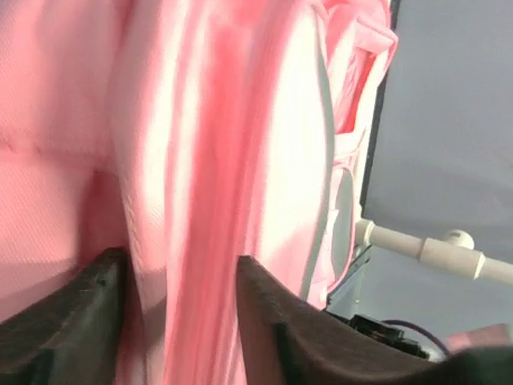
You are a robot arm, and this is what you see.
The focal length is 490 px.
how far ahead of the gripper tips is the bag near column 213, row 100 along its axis 3 cm
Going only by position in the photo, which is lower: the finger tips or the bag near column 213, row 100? the finger tips
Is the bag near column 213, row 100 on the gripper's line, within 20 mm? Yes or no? no
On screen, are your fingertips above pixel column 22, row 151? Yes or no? no
